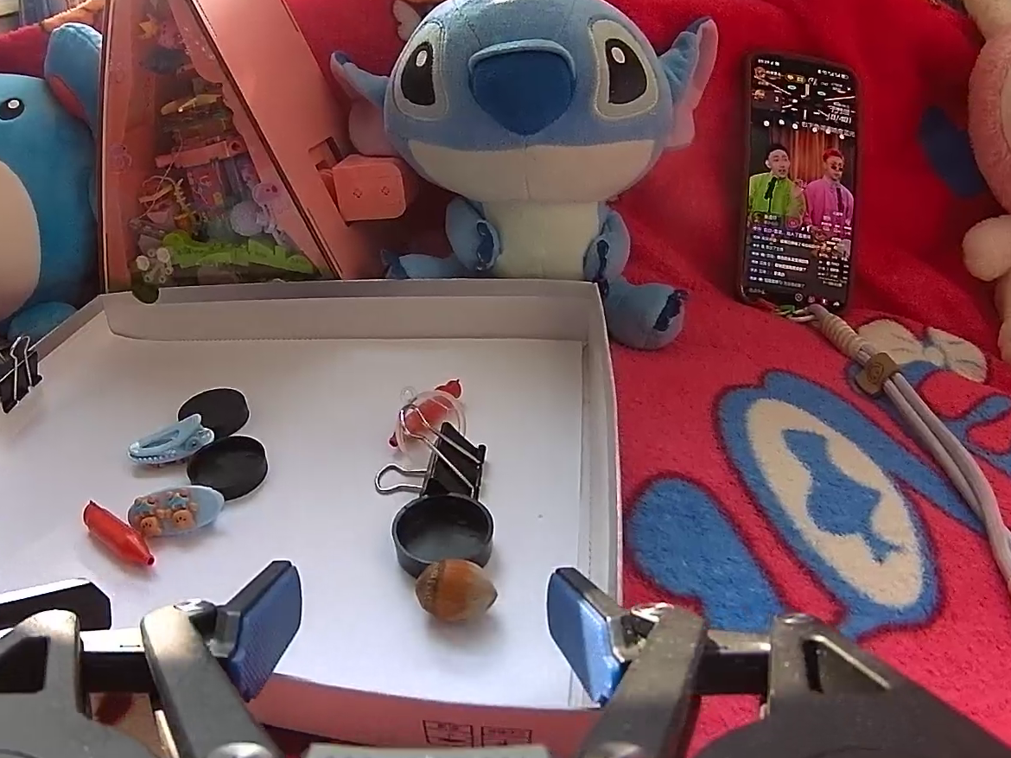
Prompt: Suppose the black binder clip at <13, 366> and the brown acorn-like nut at <449, 589> traded spots. Would the black binder clip then be farther from the camera than the brown acorn-like nut at <449, 589>?
Response: no

Prompt: If you rotated this photo by 180 degrees, would the phone be the higher of the two, compared with the black binder clip?
Response: no

Prompt: Splitting the photo down the middle, which half would be wrong to throw away if the phone is needed, left or right?
Response: right

Prompt: Split the photo with one vertical cut so the black binder clip and the phone land in different parts: is the black binder clip in the left or right part?
Response: left

Prompt: Going left to right through the image, is the brown acorn-like nut at <449, 589> the first of the black binder clip and the brown acorn-like nut at <449, 589> you would count?
Response: no

